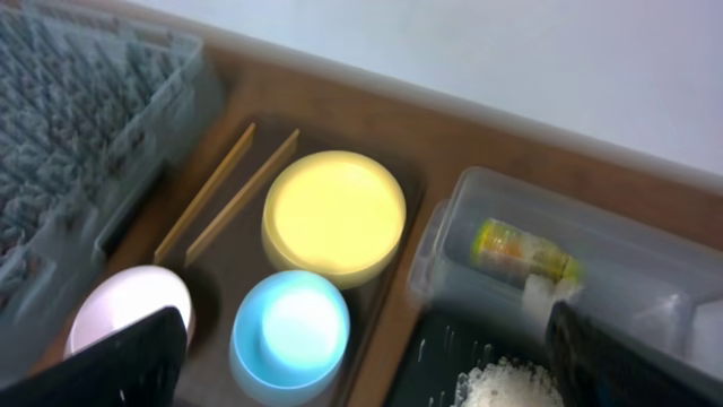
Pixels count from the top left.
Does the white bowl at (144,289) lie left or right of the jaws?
left
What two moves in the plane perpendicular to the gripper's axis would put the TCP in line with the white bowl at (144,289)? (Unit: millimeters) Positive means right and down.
[-249, 196]
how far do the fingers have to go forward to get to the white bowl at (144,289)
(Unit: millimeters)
267
